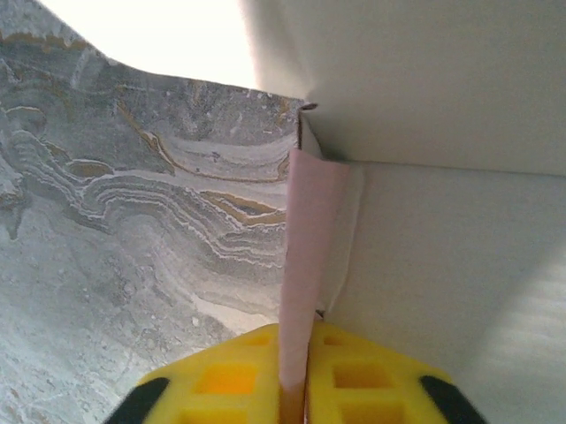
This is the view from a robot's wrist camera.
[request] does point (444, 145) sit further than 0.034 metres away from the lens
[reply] Yes.
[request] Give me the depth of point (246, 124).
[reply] It's about 9.1 centimetres away.
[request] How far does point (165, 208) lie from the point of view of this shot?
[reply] Point (165, 208) sits about 10.1 centimetres away.
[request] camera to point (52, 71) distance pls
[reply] Estimated at 10.4 centimetres.
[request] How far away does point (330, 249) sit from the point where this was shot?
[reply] The depth is 9.0 centimetres.
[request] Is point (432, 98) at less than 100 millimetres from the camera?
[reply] Yes.
